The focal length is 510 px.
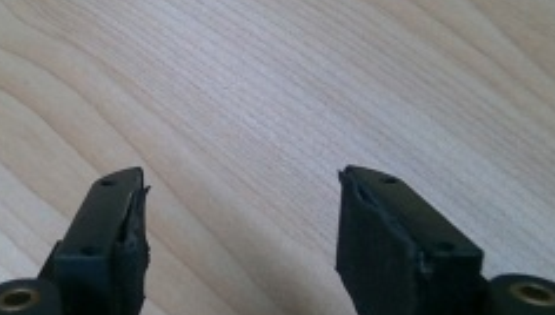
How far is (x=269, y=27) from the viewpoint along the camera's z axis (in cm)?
17.2

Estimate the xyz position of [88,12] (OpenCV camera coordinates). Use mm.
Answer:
(-67, -51, 173)

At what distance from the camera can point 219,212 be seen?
5.77 inches

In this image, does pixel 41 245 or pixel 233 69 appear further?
pixel 233 69

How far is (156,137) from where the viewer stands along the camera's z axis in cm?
15.5

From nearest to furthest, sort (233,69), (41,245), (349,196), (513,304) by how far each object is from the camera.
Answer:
1. (513,304)
2. (349,196)
3. (41,245)
4. (233,69)

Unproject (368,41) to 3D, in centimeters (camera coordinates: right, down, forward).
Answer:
(2.8, -3.7, 17.0)

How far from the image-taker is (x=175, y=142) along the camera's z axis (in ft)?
0.508

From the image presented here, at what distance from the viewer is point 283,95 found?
16.2 cm

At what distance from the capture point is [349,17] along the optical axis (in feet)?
0.571

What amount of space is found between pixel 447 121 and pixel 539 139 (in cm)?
2.5

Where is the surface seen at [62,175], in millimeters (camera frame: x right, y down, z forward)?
(-66, 5, 149)

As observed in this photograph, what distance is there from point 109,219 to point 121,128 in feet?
0.272

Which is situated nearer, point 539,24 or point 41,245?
point 41,245

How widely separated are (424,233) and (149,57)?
118mm

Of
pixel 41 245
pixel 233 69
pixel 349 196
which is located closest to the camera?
pixel 349 196

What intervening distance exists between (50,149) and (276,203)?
72 mm

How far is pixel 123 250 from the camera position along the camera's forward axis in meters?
0.075

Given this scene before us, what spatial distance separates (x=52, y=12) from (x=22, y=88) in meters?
0.031

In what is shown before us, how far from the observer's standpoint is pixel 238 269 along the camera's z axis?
140mm

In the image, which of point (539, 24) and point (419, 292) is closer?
point (419, 292)

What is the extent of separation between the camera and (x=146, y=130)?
0.156m

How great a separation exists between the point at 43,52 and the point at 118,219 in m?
0.113
